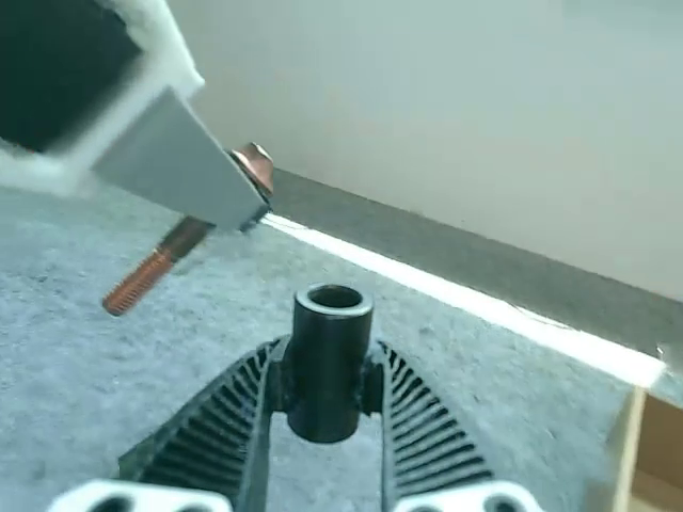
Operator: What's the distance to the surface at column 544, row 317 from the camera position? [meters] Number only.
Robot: 0.381
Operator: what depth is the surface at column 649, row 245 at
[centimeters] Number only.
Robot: 42.3
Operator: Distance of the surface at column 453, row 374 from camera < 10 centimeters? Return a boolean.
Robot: False
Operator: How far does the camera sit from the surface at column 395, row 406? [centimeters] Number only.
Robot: 9.6
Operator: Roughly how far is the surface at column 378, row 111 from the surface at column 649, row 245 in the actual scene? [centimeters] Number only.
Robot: 28.0
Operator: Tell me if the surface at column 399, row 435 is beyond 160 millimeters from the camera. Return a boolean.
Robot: False
